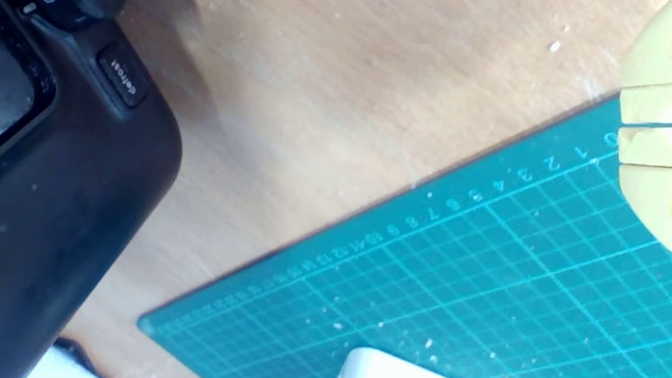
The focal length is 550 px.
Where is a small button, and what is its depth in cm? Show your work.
Position in the image: (120, 72)
Edges: (106, 47), (142, 100)
Apparent span = √((142 − 106)² + (100 − 47)²) = 64 px
Physical span ≈ 3.1 cm
Depth = focal length × physical span / apparent span = 550 × 3.1 / 64 = 26.6 cm
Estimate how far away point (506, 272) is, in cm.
33.7
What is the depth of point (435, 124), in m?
0.300
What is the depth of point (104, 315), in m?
0.532
